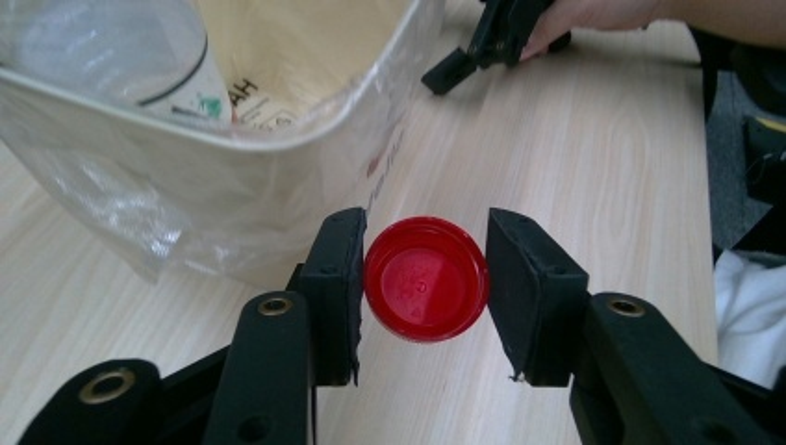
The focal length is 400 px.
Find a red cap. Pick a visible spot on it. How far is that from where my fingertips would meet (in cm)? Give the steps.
Where the fingertips would meet: at (427, 249), depth ≈ 11.4 cm
Red cap: at (427, 269), depth ≈ 9.8 cm
Ahead = object depth - fingertip depth = 9.8 - 11.4 = -1.6 cm
Right of the fingertips ≈ -0.1 cm
Down from the fingertips ≈ 0.4 cm
Straight-line distance = sqrt(ahead^2 + right^2 + down^2) = sqrt((-1.6)^2 + (-0.1)^2 + 0.4^2) = 1.7 cm
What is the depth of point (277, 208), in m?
0.128
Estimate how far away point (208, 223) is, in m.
0.138
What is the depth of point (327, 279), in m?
0.075
